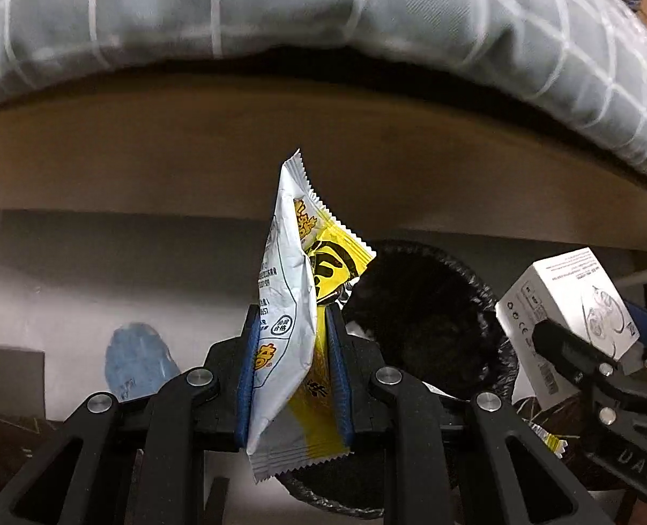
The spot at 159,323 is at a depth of 48.1 cm.
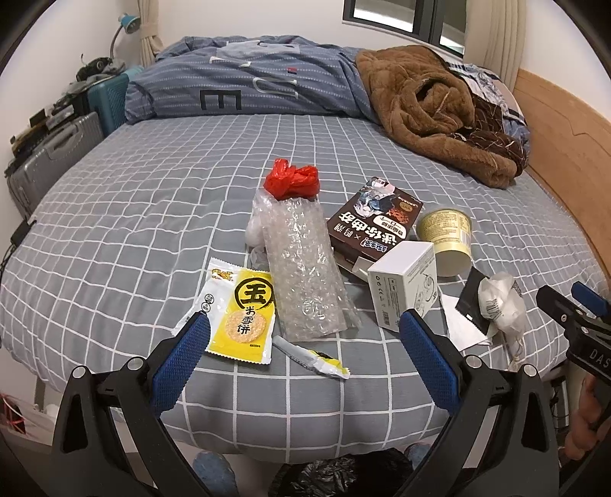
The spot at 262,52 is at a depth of 63.6 cm.
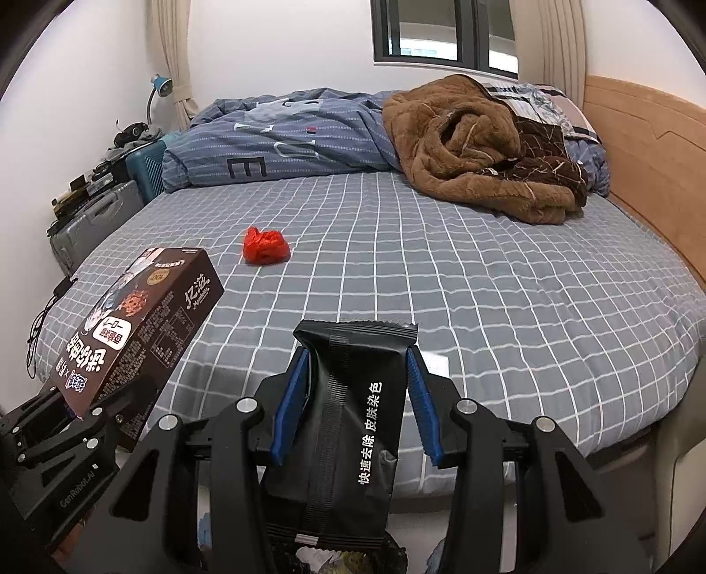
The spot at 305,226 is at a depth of 57.6 cm.
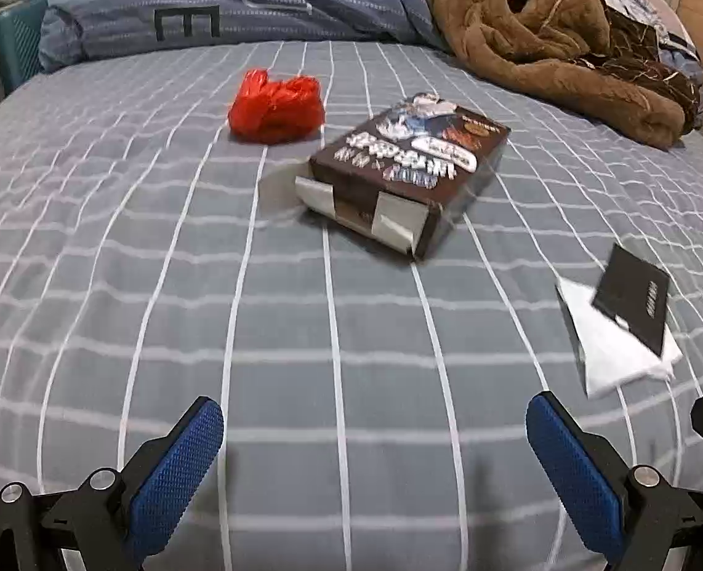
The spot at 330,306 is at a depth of 19.2 cm.
